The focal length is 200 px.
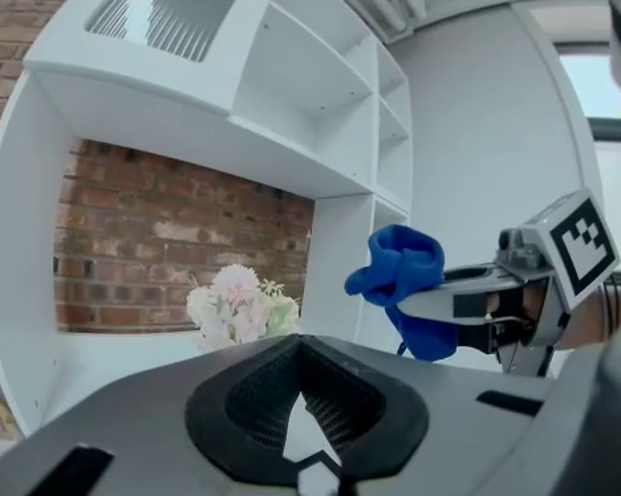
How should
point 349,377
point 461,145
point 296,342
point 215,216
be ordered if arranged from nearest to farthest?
point 349,377, point 296,342, point 215,216, point 461,145

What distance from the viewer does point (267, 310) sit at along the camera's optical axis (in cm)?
23.2

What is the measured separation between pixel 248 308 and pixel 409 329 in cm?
16.4

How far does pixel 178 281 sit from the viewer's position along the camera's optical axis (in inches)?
18.60

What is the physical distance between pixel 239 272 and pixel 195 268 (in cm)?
35.2

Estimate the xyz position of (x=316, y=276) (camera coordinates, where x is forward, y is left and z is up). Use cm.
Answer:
(64.3, -2.0, -9.2)

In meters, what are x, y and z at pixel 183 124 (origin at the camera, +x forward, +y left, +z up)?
(0.239, 0.191, 0.190)

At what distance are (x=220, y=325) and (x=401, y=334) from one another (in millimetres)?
178

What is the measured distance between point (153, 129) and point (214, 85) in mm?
148

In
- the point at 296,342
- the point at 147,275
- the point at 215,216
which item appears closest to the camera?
the point at 296,342

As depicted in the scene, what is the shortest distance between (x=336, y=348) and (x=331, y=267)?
1.667 ft

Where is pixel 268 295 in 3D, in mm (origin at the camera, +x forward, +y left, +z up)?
(242, 51, -59)

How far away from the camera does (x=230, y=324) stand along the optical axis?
193 millimetres

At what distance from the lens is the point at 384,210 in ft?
2.036

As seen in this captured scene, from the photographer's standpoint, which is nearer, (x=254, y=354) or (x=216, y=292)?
(x=254, y=354)

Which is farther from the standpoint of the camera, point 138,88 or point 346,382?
point 138,88

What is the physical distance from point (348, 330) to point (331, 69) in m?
0.714

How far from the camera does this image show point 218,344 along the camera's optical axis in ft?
0.612

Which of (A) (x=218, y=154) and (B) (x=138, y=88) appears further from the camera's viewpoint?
(A) (x=218, y=154)

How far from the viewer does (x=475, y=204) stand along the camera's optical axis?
790 mm

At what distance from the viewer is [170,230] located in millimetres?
445

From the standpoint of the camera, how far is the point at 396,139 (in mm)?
724

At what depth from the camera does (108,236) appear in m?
0.339
